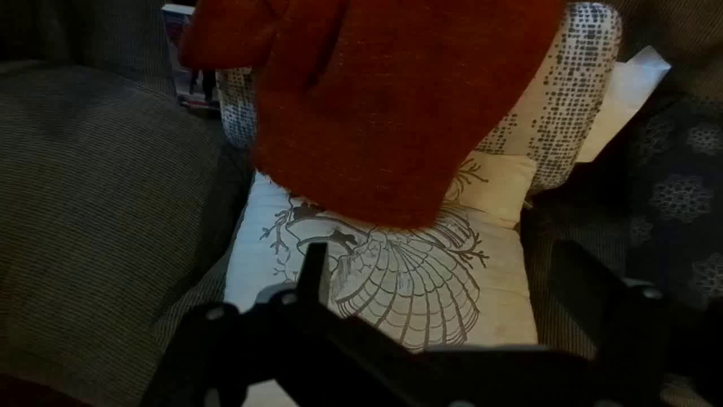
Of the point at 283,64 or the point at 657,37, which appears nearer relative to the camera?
the point at 283,64

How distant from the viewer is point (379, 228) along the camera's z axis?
20.92 inches

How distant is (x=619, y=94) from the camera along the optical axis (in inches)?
26.34

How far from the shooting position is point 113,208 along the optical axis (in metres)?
0.63

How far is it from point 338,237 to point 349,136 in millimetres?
126

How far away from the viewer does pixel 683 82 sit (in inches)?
25.87

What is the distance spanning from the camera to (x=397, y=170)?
1.668 feet

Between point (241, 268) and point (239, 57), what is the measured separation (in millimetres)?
281

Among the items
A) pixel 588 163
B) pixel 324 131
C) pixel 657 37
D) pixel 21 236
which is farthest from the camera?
pixel 588 163

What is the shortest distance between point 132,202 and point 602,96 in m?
0.71

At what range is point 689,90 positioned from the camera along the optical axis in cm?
66.0

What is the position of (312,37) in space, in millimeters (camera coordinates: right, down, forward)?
(-63, -205, 505)

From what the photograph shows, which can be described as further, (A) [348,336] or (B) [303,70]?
(B) [303,70]

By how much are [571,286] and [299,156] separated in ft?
1.36

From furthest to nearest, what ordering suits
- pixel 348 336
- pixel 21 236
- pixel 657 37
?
pixel 657 37
pixel 21 236
pixel 348 336

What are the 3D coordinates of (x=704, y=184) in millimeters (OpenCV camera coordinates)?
(481, -30, 586)

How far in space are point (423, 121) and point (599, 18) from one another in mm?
267

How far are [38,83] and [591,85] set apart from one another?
0.89 metres

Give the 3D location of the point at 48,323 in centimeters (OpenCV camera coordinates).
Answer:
(-41.5, 15.5, 54.5)

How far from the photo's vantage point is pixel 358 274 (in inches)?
19.37

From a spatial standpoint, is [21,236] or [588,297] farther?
[21,236]

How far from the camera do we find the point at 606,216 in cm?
74.0

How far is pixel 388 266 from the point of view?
1.652 feet
